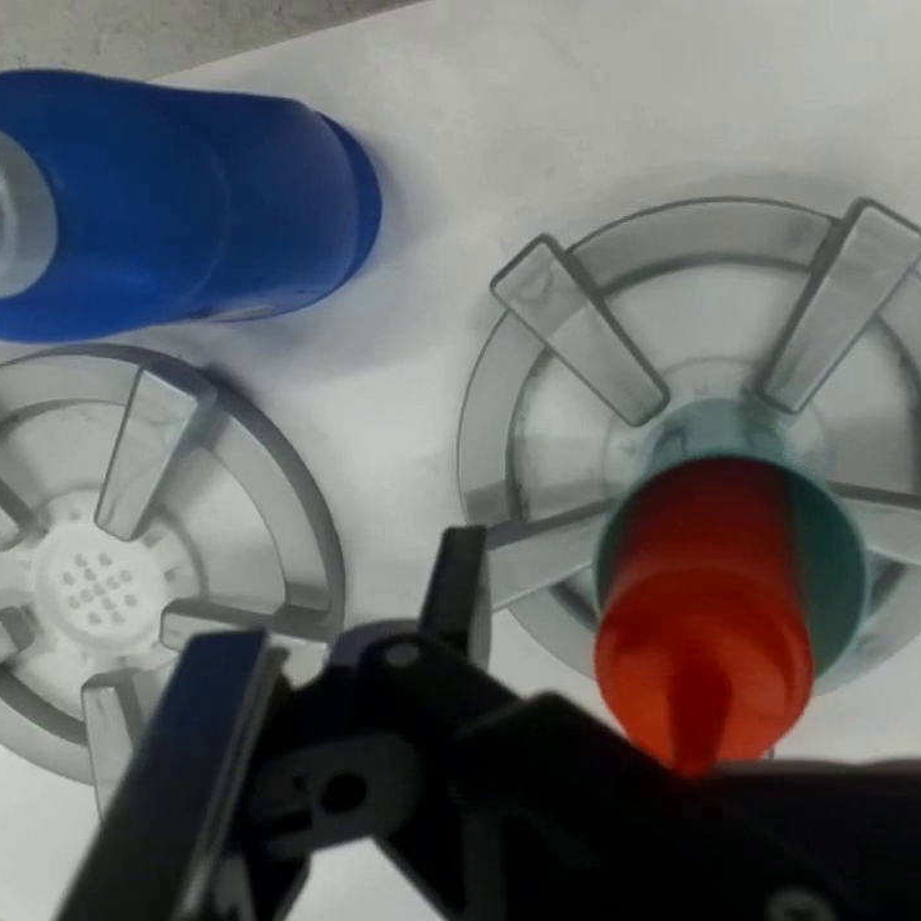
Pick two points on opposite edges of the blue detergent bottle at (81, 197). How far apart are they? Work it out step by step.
Real span: about 4.2 cm
Opposite edges: (81, 74), (81, 339)
Apparent span = 339 - 74 = 265 px
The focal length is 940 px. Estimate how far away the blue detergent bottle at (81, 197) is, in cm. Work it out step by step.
Distance = focal length * real span / apparent span = 940 * 4.2 / 265 = 14.9 cm
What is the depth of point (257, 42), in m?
0.668
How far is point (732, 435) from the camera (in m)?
0.187
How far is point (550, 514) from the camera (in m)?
0.244
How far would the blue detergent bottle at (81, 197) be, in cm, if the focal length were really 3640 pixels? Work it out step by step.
Distance = focal length * real span / apparent span = 3640 * 4.2 / 265 = 57.7 cm
